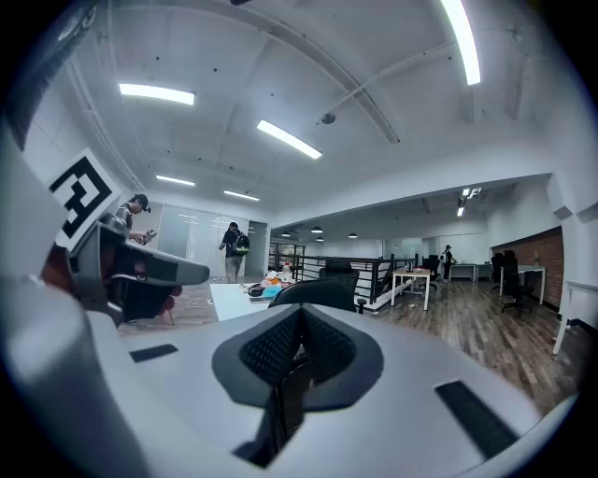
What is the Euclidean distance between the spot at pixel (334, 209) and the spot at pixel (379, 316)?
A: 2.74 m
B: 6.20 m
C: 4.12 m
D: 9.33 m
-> A
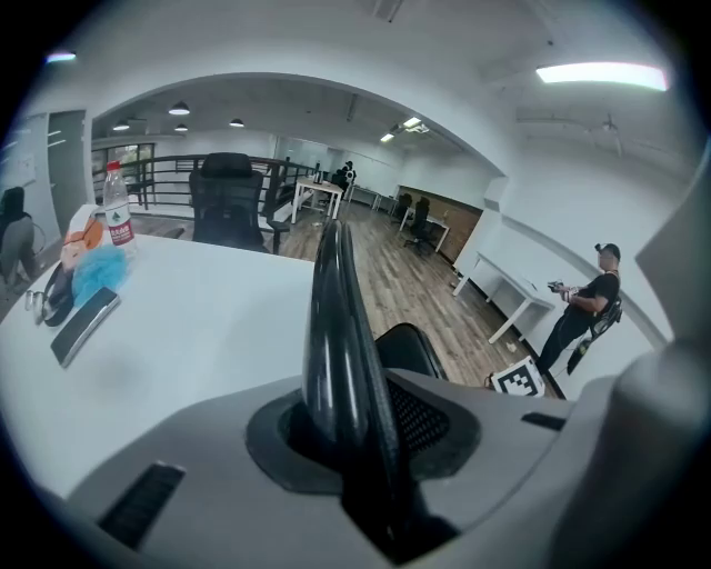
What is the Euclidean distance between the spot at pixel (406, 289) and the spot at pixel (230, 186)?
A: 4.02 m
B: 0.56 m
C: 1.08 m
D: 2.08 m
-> D
